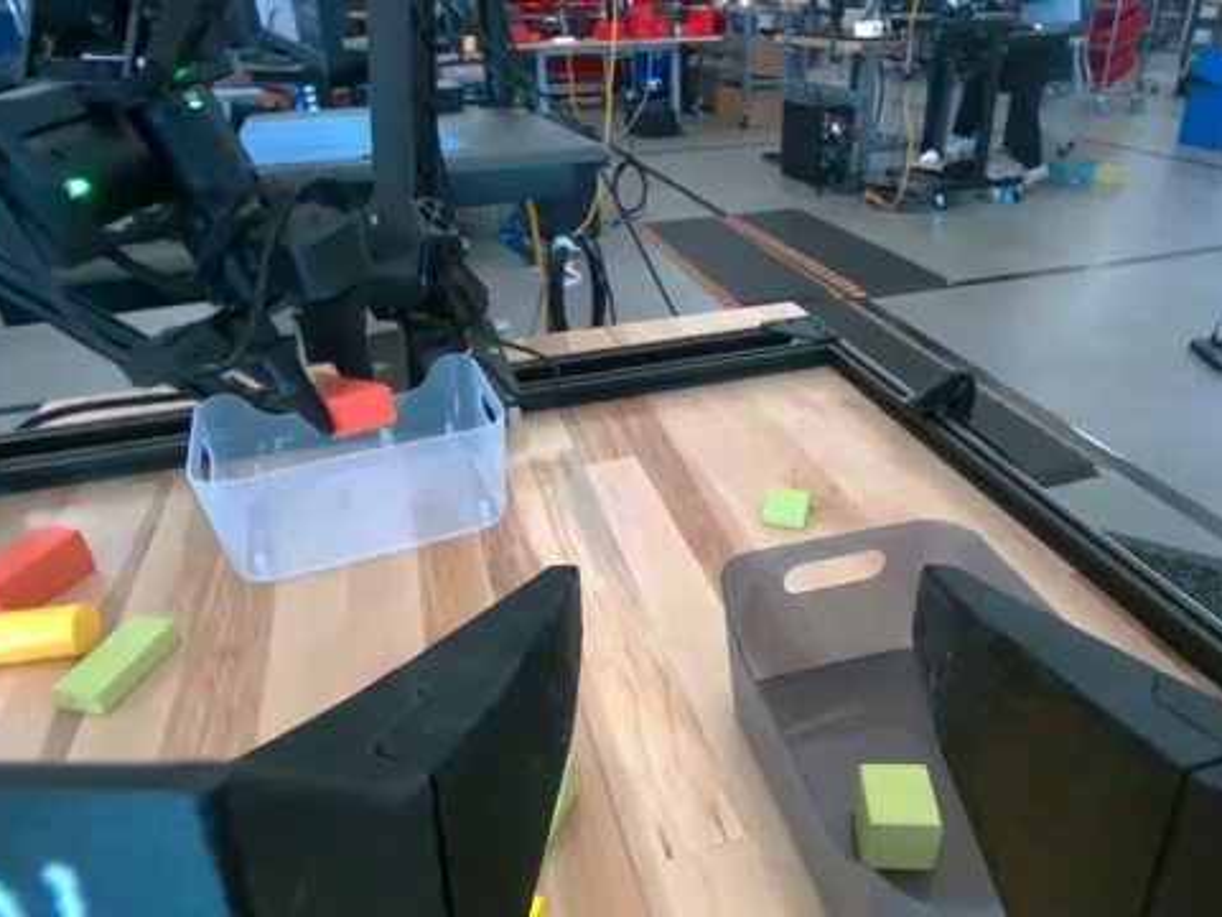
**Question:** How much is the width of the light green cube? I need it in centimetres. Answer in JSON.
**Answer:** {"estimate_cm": 3.4}

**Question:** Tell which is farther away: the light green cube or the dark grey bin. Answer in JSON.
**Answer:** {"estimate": "dark grey bin"}

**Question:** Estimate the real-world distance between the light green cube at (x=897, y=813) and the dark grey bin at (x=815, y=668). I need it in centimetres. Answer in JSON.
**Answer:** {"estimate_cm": 12.0}

